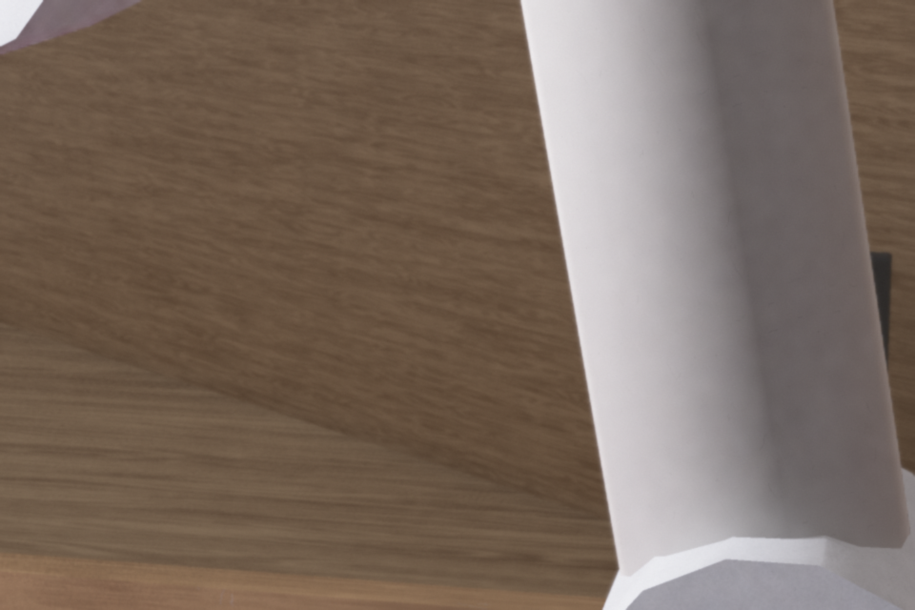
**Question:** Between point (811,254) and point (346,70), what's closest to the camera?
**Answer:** Point (811,254)

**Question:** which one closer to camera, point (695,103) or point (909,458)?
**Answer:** Point (695,103)

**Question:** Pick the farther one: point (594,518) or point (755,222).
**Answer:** Point (594,518)

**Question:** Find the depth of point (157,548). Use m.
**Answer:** 3.67 meters

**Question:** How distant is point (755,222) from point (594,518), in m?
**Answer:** 3.24 meters

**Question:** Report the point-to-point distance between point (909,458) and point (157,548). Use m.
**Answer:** 1.21 meters

